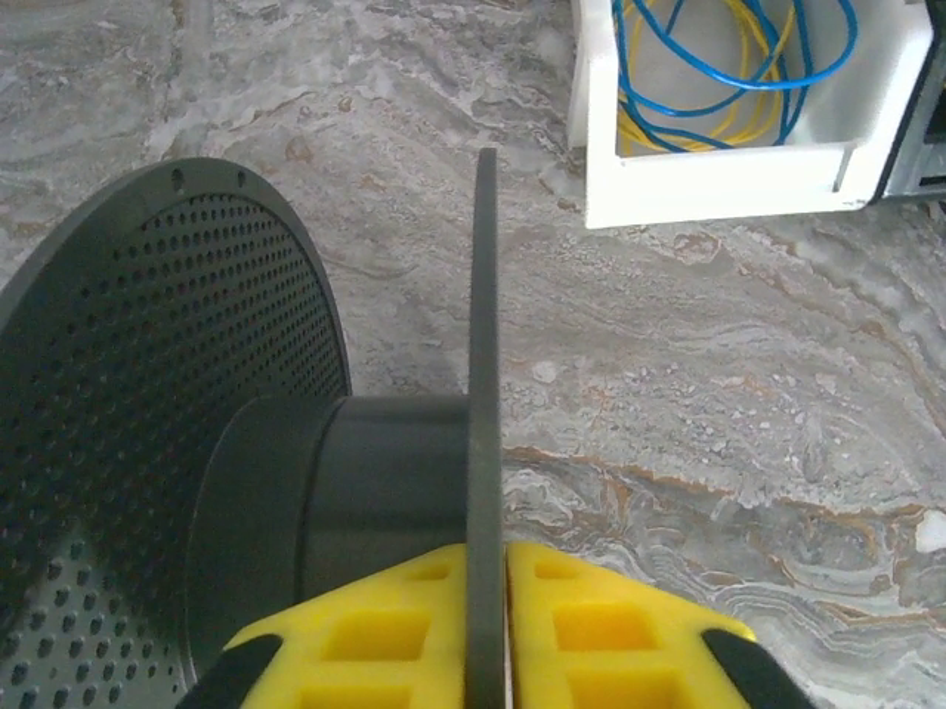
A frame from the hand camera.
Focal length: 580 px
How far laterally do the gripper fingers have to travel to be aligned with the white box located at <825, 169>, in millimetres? 139 millimetres right
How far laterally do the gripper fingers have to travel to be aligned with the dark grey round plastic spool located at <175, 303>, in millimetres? 65 millimetres left
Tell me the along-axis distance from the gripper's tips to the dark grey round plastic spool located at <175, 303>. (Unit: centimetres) 4.3 centimetres
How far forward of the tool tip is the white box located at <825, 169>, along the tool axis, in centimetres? 18.0 centimetres
